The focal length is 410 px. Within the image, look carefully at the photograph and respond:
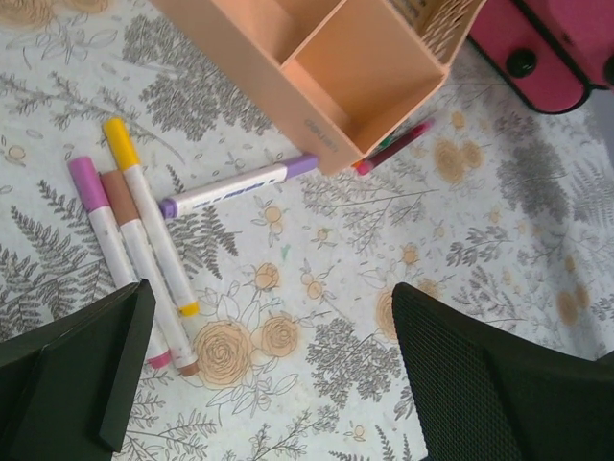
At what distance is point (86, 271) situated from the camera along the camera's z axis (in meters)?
0.213

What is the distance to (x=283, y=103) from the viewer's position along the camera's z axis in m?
0.284

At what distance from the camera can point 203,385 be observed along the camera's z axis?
0.235 metres

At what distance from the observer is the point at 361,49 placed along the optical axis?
0.295 metres

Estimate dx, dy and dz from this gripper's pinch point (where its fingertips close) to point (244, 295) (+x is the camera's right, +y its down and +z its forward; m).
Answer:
(-0.027, 0.021, 0.114)

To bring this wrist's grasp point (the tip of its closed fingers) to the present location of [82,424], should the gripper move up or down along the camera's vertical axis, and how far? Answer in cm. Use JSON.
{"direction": "down", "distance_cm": 2.5}

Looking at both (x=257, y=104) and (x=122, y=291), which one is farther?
(x=257, y=104)

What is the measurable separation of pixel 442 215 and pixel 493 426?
0.325 metres

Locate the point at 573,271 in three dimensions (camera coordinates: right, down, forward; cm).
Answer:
(30.8, 4.8, 49.9)

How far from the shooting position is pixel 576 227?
527 millimetres

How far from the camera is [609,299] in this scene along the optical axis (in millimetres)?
531

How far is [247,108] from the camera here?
11.64 inches

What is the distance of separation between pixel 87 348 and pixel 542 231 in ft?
1.645

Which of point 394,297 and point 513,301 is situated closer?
point 394,297

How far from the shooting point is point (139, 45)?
0.260 meters

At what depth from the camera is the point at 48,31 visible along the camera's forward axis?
0.752 ft

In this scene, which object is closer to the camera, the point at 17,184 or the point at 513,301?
the point at 17,184

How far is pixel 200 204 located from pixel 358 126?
6.30 inches

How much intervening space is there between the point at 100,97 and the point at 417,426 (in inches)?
12.55

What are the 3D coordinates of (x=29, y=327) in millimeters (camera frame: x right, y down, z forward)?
(-138, 48, 193)

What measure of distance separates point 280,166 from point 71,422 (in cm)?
22.2

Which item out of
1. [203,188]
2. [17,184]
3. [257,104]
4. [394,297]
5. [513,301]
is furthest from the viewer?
[513,301]

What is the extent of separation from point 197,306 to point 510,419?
187 mm

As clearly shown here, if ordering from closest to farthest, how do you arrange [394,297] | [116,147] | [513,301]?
[394,297]
[116,147]
[513,301]

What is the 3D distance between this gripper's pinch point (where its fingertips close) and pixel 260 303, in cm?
12.3

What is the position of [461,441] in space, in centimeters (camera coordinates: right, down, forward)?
(3.5, 4.8, 9.5)

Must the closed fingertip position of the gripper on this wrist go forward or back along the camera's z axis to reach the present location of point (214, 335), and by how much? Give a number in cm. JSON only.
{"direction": "forward", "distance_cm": 9.6}
